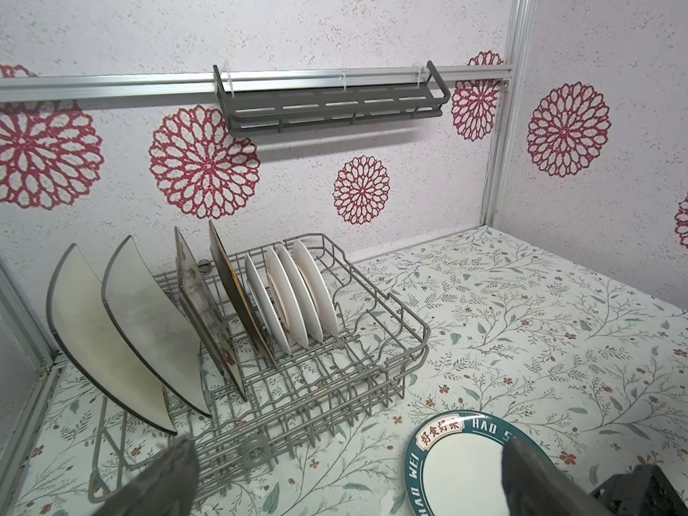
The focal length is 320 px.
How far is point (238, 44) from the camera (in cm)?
60.0
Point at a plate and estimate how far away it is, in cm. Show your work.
Position in the image: (306, 263)
Endpoints: (296, 239), (336, 335)
Span in the image = sqrt((336 - 296)^2 + (335 - 239)^2) = 104 px
Physical span: about 17.1 cm
Depth = focal length * physical span / span in the image = 320 * 17.1 / 104 = 52.6 cm
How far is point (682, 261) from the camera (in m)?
0.673
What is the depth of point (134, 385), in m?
0.425
